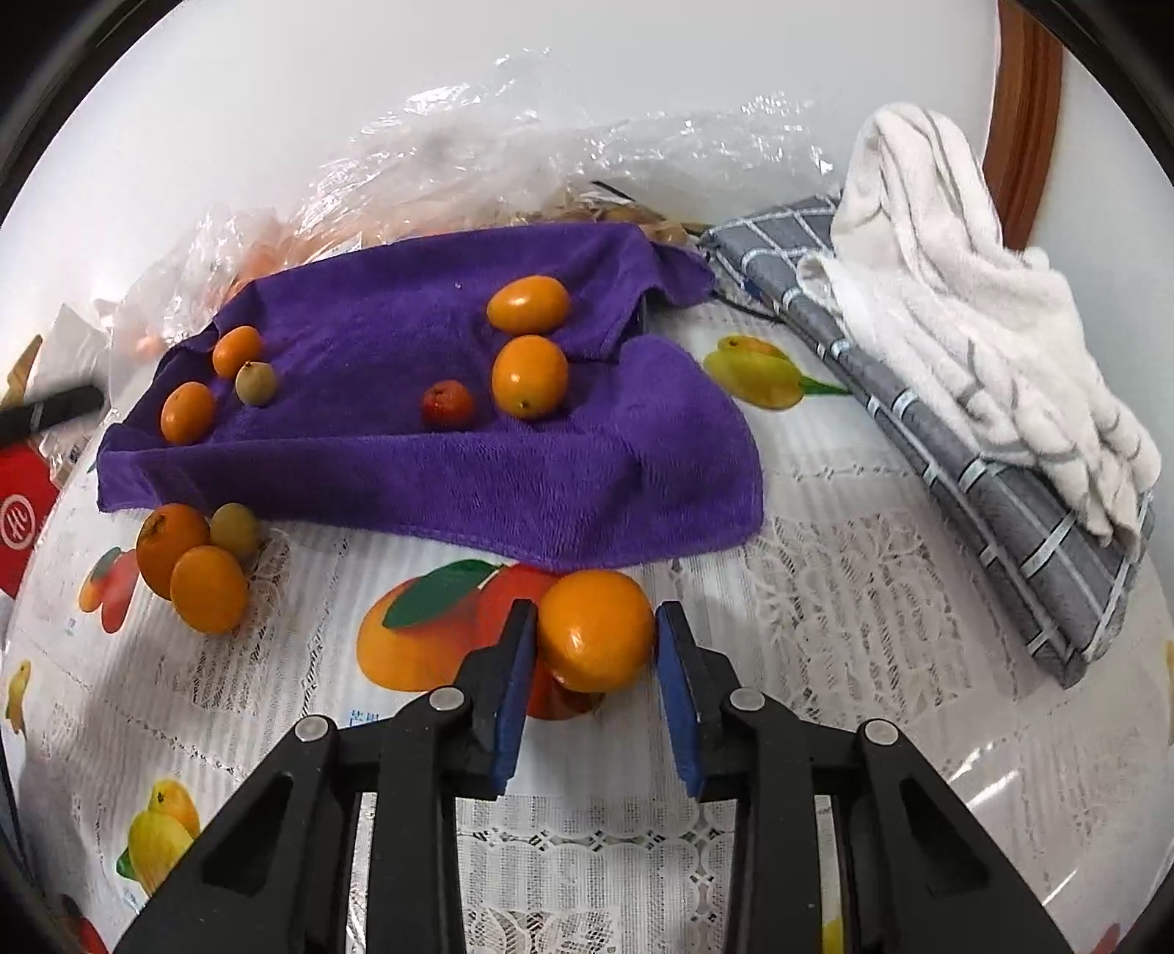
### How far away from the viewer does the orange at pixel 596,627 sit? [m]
0.104 metres.

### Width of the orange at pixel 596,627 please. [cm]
2.8 centimetres.

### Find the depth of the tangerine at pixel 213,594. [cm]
12.0 centimetres.

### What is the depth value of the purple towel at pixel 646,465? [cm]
13.0 centimetres.

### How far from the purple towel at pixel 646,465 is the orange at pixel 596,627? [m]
0.050 metres.

